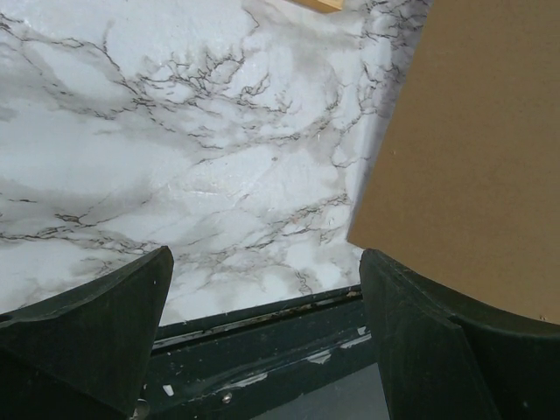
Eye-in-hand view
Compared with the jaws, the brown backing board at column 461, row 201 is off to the right.
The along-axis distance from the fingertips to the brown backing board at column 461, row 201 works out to 12.5 cm.
